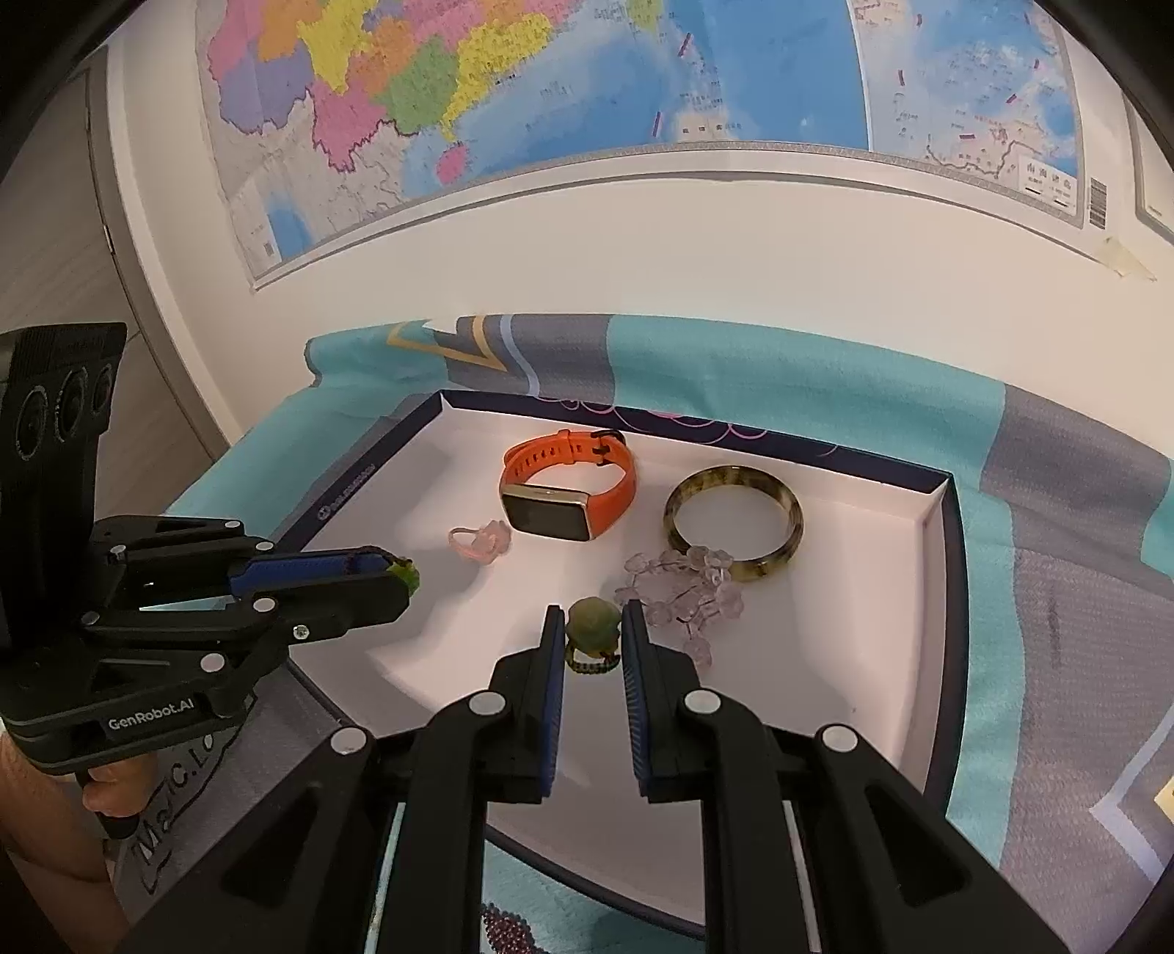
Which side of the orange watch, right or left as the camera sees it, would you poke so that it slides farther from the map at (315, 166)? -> Left
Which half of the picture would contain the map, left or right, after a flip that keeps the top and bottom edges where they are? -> Right
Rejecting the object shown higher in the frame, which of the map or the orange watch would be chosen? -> The orange watch
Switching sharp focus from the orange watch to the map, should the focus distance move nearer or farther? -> Farther
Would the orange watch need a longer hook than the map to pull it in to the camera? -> No
